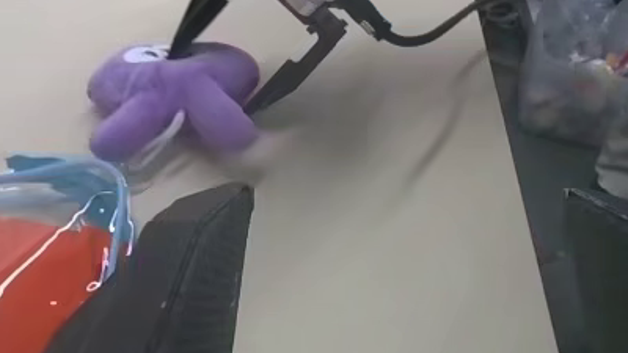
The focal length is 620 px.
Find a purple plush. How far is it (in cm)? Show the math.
Pixel: (138, 88)
Opposite edges: (95, 104), (244, 100)
Apparent size = sqrt((244 - 95)^2 + (104 - 100)^2) = 149 px
Real size: about 8.5 cm
Depth = focal length * real size / apparent size = 620 * 8.5 / 149 = 35.4 cm
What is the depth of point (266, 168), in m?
0.35
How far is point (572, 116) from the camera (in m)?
1.20
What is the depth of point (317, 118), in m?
0.39
